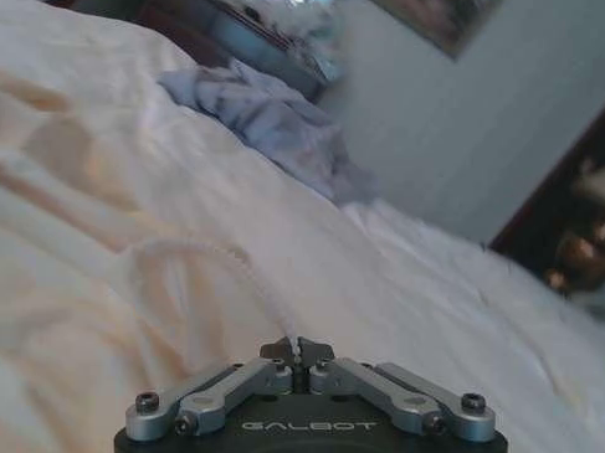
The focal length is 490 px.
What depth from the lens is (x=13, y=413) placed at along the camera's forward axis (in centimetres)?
18.0

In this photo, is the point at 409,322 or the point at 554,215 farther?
the point at 554,215

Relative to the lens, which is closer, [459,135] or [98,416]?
[98,416]

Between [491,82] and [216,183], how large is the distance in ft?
10.053

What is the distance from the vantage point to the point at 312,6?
9.152 ft

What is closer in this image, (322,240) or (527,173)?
(322,240)

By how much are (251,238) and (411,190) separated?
3015 mm

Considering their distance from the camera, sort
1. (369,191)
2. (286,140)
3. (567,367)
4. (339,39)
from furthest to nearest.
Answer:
1. (339,39)
2. (369,191)
3. (286,140)
4. (567,367)

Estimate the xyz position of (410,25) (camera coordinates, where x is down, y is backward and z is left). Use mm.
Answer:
(-1257, -3108, -670)

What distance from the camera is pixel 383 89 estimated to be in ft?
10.545

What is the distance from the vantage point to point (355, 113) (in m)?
3.257

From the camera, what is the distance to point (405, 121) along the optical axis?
10.694 feet

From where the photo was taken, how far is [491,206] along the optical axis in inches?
132.80

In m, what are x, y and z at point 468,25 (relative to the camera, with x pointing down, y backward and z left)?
(-1.246, -3.102, -1.026)

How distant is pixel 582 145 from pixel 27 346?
11.646 ft

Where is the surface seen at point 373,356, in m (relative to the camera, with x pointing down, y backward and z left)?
(0.109, -0.408, -0.059)

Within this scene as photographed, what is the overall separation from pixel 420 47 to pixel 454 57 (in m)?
0.220

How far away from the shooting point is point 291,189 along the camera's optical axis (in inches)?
28.80

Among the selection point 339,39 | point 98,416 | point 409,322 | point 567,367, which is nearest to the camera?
point 98,416

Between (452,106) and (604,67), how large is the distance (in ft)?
3.016

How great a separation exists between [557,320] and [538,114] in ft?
8.921

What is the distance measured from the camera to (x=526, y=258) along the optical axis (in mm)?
3308

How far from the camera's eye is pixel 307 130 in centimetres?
96.4
